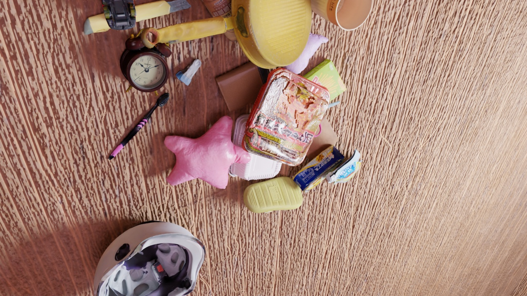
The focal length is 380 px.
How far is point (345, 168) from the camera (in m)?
1.01
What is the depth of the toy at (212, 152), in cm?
84.3
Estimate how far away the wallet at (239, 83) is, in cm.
81.0
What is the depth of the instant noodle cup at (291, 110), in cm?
80.7
